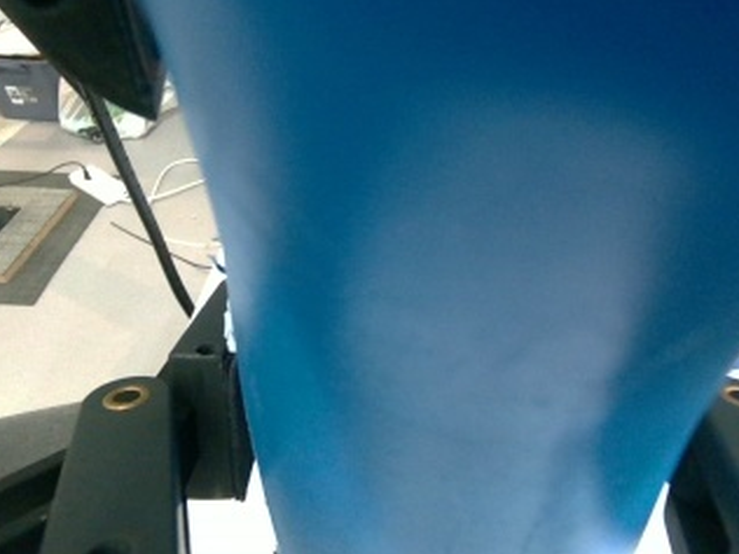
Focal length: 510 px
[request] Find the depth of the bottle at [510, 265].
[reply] It's 46 millimetres away.
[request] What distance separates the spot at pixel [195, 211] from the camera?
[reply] Roughly 1562 millimetres from the viewpoint.
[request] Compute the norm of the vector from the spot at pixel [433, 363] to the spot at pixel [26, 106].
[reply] My estimate is 2449 millimetres.
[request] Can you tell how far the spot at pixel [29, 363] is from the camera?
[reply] 1117 millimetres or so.
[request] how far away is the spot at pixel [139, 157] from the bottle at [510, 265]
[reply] Looks like 2015 millimetres.
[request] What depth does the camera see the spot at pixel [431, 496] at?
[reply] About 65 millimetres.
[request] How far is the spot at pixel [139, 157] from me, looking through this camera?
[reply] Approximately 1819 millimetres.
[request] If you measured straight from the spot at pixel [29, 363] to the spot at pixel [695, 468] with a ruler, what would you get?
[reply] I'd say 1337 millimetres.
